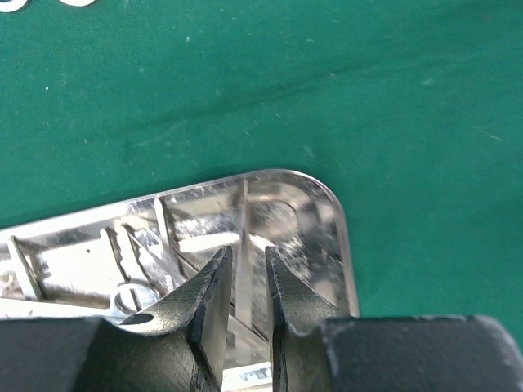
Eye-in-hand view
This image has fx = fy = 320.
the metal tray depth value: 174 millimetres
